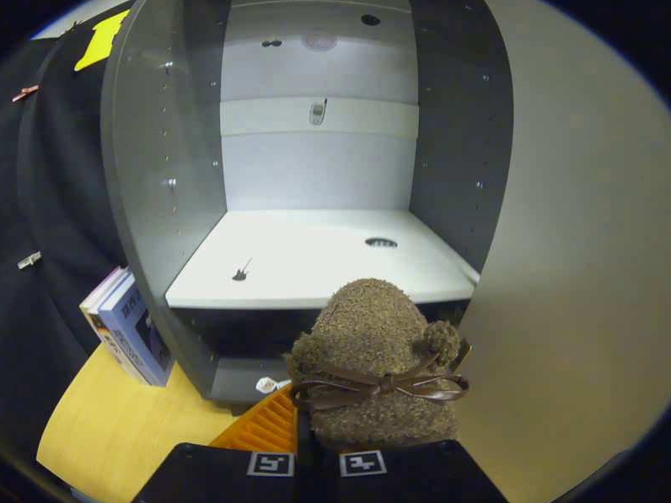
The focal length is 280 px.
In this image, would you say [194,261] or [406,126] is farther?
[406,126]

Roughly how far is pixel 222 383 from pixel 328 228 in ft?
1.009

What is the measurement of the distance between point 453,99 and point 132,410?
816mm

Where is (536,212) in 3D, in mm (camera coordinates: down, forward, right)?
(-40, 184, 168)

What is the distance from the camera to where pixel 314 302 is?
10.04 inches

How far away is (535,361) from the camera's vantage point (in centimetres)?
17.4

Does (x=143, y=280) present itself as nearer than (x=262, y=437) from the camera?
No

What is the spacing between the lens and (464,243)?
327 mm

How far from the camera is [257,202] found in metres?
0.475

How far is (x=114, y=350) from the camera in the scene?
0.346 m

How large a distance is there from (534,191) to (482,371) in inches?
8.52

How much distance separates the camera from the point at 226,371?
1.160 feet

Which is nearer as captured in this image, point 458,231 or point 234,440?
point 234,440

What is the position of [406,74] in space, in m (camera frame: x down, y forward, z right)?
(-0.358, 0.378, 0.129)

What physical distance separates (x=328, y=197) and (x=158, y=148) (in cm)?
31.6

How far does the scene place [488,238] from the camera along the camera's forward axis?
0.905ft

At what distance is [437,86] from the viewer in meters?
0.329

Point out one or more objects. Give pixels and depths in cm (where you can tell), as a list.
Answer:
- white shelf (314, 260): 31.5 cm
- yellow table (120, 432): 27.9 cm
- cabinet door (584, 289)
- brown fuzzy shoe (377, 366)
